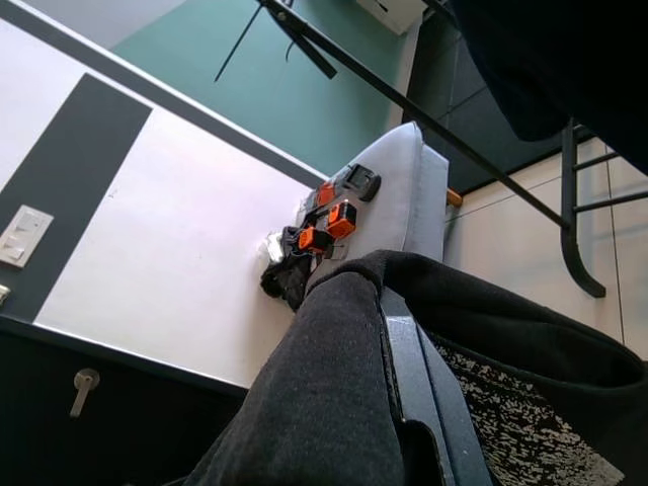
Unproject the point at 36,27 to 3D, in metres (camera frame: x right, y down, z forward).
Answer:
(-0.935, -0.680, 1.357)

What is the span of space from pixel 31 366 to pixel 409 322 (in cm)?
129.4

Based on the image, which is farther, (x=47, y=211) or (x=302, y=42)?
(x=47, y=211)

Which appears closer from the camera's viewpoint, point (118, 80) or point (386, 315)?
point (386, 315)

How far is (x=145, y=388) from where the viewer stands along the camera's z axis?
1.188 meters

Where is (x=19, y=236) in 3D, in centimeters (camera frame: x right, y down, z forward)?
(-84.3, 0.3, 114.6)

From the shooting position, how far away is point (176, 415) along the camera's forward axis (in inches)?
47.56

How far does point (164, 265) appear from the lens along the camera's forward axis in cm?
128.7

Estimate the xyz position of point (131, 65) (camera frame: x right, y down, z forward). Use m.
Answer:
(-0.708, -0.630, 1.523)

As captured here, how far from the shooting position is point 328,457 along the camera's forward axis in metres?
0.073

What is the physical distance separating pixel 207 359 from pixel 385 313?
130.0 centimetres

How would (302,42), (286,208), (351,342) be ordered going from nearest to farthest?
1. (351,342)
2. (302,42)
3. (286,208)

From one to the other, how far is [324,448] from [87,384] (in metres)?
1.278

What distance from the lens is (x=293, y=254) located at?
138.4 centimetres

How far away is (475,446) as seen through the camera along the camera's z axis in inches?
2.66

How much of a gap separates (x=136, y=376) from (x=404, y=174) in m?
0.977

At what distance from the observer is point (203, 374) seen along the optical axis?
49.73 inches

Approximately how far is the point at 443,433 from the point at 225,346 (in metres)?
1.333

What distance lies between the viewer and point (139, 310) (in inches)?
47.76

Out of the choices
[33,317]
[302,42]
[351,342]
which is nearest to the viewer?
[351,342]

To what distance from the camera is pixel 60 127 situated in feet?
4.285

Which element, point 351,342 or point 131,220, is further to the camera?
point 131,220

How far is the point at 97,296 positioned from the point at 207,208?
43.7cm
